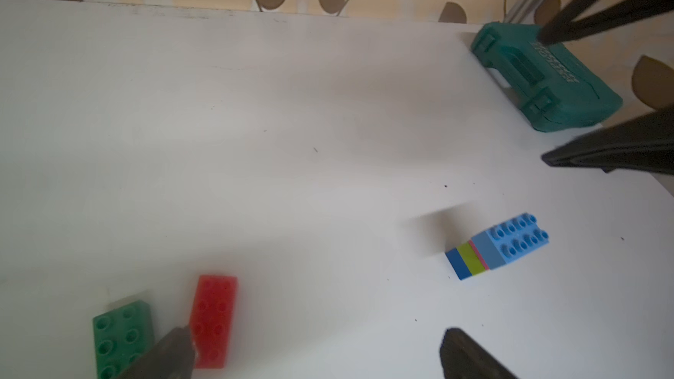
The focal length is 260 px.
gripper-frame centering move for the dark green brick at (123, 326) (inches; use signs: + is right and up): -5.7, -3.1
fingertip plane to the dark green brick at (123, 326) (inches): 2.6
